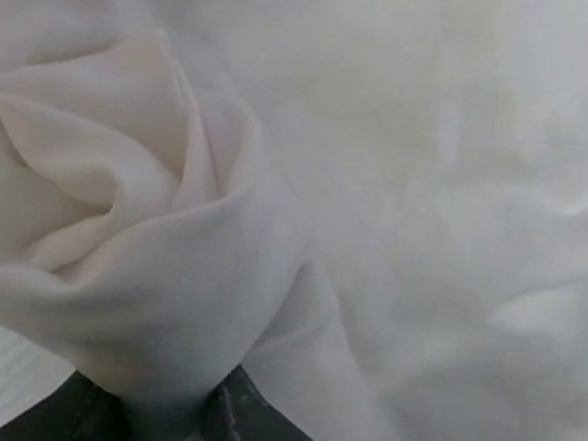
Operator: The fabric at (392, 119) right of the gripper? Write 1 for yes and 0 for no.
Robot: 1
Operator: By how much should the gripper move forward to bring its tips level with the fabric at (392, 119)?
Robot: 51 millimetres.
